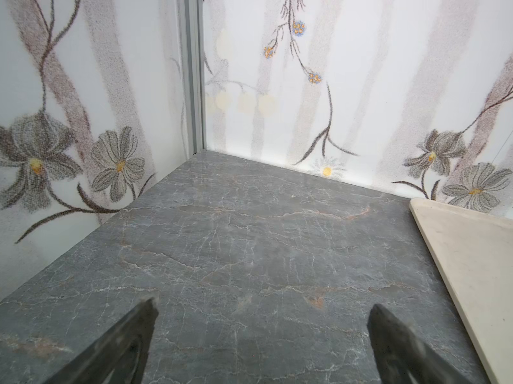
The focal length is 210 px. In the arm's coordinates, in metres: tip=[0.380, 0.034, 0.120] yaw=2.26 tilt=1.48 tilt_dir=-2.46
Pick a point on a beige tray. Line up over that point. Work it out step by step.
Beige tray: at (496, 256)
Where the gripper would land: below the picture
Gap right in the picture ≈ 0.353 m
Gap up in the picture ≈ 0.156 m
Picture right, in the arm's axes = (cos(yaw), sin(yaw)) = (cos(2.26), sin(2.26)) = (-0.636, 0.772)
Picture up, in the arm's axes = (-sin(yaw), cos(yaw)) = (-0.772, -0.636)
Move = gap right × picture right + gap up × picture up = 0.353 × (-0.636, 0.772) + 0.156 × (-0.772, -0.636) = (-0.345, 0.173) m
Target = tip + move = (0.380, 0.034) + (-0.345, 0.173) = (0.035, 0.207) m
Length of the move = √((-0.345)² + 0.173²) = 0.386 m
Lined up to begin with (within 0.02 m)? 0.386 ≥ 0.02, so no
